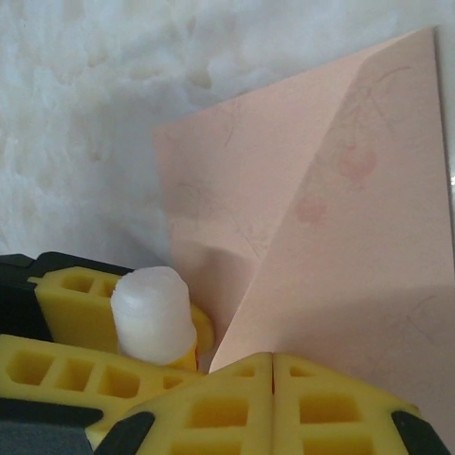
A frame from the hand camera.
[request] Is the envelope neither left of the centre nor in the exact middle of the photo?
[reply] yes
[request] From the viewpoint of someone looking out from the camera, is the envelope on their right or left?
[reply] right
